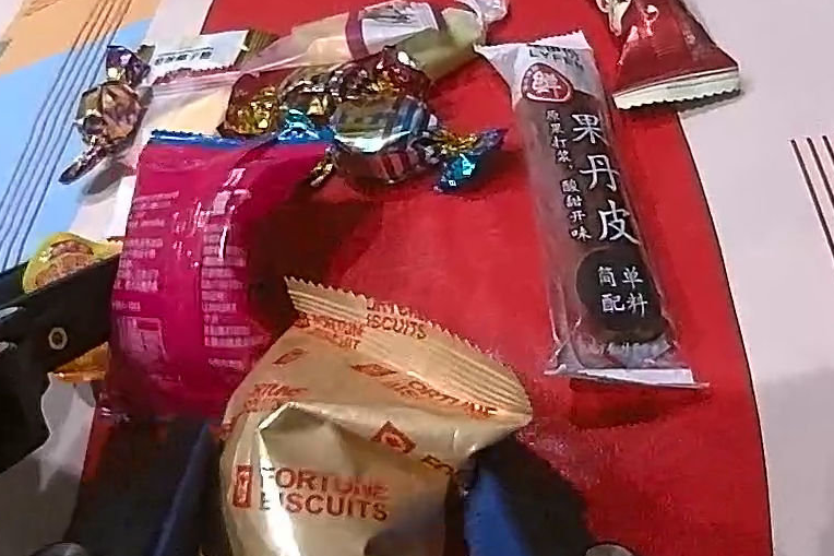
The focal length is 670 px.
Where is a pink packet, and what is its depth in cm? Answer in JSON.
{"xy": [188, 333], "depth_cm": 14.0}
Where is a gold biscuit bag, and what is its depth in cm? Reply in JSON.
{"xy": [357, 416], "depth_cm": 9.9}
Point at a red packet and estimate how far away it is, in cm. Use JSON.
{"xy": [666, 57], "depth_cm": 14.8}
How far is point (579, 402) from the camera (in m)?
0.125
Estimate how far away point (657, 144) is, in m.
0.150
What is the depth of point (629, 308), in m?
0.116
